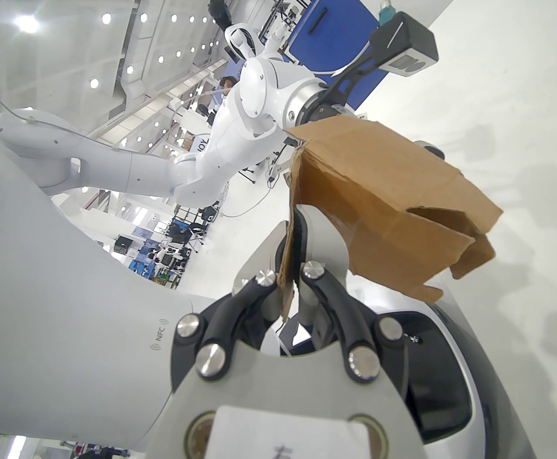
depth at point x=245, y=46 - 181 centimetres.
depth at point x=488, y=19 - 34 centimetres.
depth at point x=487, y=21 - 34 centimetres.
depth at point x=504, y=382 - 17 centimetres.
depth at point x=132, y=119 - 463 centimetres.
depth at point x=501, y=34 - 31 centimetres.
